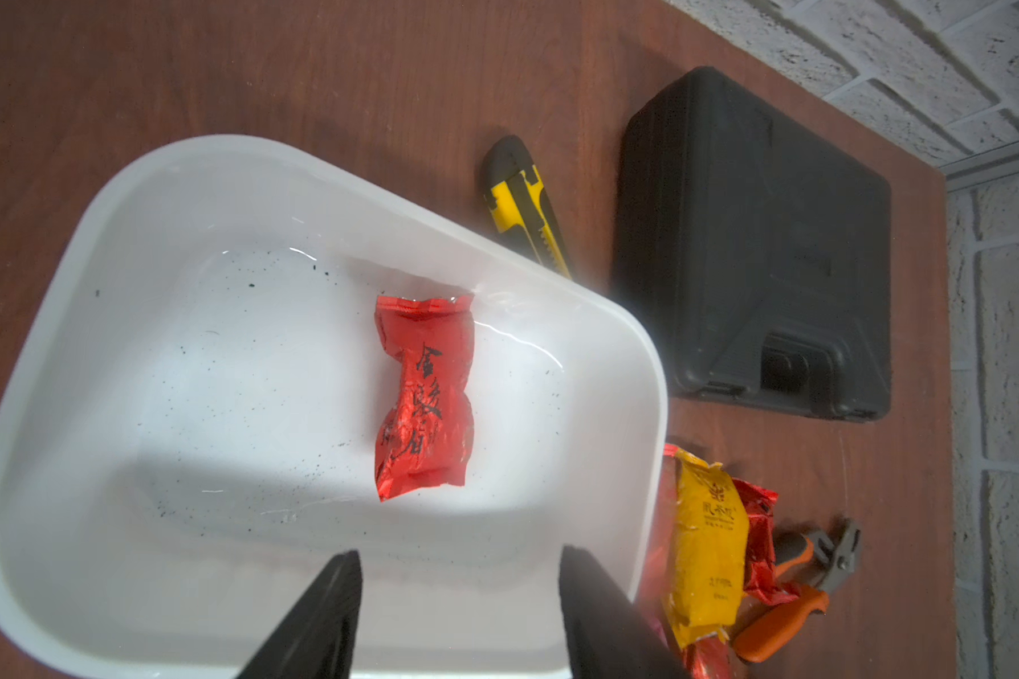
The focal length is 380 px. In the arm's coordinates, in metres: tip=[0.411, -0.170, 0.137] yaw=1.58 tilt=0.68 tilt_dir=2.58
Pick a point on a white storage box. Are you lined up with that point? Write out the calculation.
White storage box: at (102, 292)
Where the gripper would land if lowered vertically: (389, 479)
Offset right in the picture: about -0.099 m
Offset up in the picture: about 0.069 m
Picture right, in the arm's axes = (cos(yaw), sin(yaw)) = (cos(1.58), sin(1.58)) = (-0.009, 1.000)
Picture up, in the arm's axes = (-sin(yaw), cos(yaw)) = (-1.000, -0.009)
Move = offset right * picture right + offset up * picture up = -0.099 * (-0.009, 1.000) + 0.069 * (-1.000, -0.009) = (-0.068, -0.100) m
Goal = tip + move = (0.411, -0.170) + (-0.068, -0.100) = (0.343, -0.270) m
Length of the move = sqrt((-0.068)^2 + (-0.100)^2) = 0.121 m
Lined up (within 0.02 m)? 0.121 >= 0.02, so no
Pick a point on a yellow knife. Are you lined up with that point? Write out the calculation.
Yellow knife: at (522, 202)
Where the gripper would land if lowered vertically: (389, 479)
Offset right in the picture: about 0.081 m
Offset up in the picture: about 0.142 m
Picture right, in the arm's axes = (cos(yaw), sin(yaw)) = (cos(1.58), sin(1.58)) = (-0.009, 1.000)
Picture up, in the arm's axes = (-sin(yaw), cos(yaw)) = (-1.000, -0.009)
Move = offset right * picture right + offset up * picture up = 0.081 * (-0.009, 1.000) + 0.142 * (-1.000, -0.009) = (-0.143, 0.080) m
Goal = tip + move = (0.411, -0.170) + (-0.143, 0.080) = (0.268, -0.090) m
Length of the move = sqrt((-0.143)^2 + 0.080^2) = 0.164 m
Lined up (within 0.02 m)? 0.164 >= 0.02, so no
